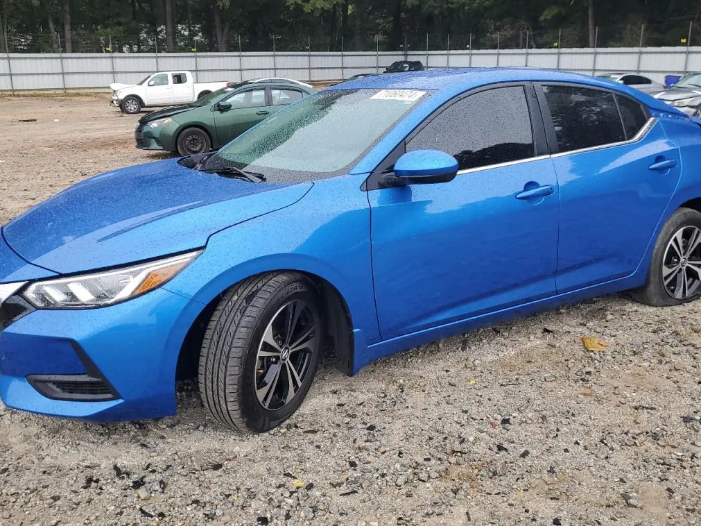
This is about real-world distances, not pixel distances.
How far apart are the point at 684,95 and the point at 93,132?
14612 millimetres

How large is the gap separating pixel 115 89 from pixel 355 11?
3794 cm

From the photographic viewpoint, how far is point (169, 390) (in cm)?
299

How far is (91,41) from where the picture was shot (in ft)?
132

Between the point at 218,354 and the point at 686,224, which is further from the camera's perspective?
the point at 686,224

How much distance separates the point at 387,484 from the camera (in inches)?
116

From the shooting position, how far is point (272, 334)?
10.4 feet

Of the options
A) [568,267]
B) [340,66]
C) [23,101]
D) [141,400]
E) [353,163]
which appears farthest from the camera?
[340,66]

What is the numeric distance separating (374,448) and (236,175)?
155 cm

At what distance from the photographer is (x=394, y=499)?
2837mm

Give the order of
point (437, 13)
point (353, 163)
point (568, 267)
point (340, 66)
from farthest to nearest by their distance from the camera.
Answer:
point (437, 13), point (340, 66), point (568, 267), point (353, 163)

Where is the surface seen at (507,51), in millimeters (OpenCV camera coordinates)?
(9127, -12288, 40426)

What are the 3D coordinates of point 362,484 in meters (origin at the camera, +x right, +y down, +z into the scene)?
(0.05, 0.92, 2.93)

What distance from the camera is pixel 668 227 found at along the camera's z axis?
4594 mm

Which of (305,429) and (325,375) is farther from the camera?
(325,375)

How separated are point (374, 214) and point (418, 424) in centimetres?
104

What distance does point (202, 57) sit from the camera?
40172 millimetres

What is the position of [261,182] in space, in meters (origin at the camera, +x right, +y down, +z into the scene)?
(-0.44, -0.40, 3.48)

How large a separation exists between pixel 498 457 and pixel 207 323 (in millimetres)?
1431

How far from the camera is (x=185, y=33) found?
5451 centimetres

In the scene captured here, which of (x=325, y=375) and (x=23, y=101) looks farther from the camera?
(x=23, y=101)

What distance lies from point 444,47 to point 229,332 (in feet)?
166

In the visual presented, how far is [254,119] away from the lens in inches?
540
